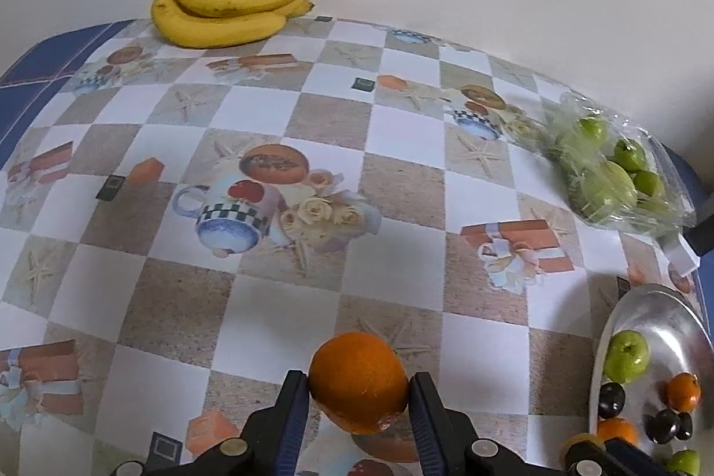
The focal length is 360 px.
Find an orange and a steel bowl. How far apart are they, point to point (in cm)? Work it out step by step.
Orange: pixel (359, 382), depth ≈ 10.9 cm
Steel bowl: pixel (654, 312), depth ≈ 23.1 cm
Offset in the image plane ≈ 26.5 cm
Depth offset = 23.1 - 10.9 = 12.2 cm
Straight-line distance = √(offset in the image plane² + depth offset²) = √(26.5² + 12.2²) = 29.2 cm
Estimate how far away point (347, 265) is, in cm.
22.5
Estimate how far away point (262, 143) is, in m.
0.256
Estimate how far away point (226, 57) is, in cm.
30.4
